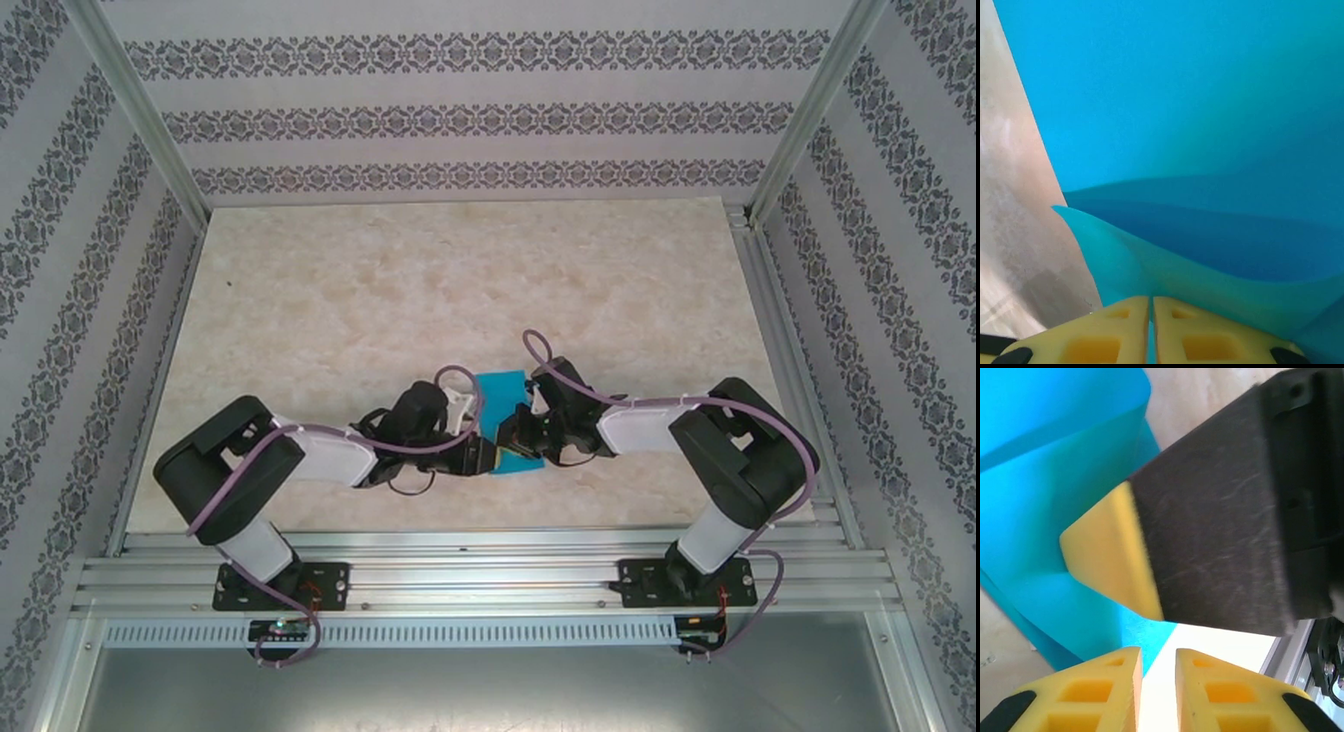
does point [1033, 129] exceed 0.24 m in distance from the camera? No
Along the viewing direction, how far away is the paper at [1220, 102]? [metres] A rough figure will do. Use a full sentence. As far as I can tell, the paper at [1220, 102] is 0.06 m from the camera.
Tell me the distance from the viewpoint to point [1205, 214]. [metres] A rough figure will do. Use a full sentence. Along the camera's viewing axis, point [1205, 214] is 0.07 m out.
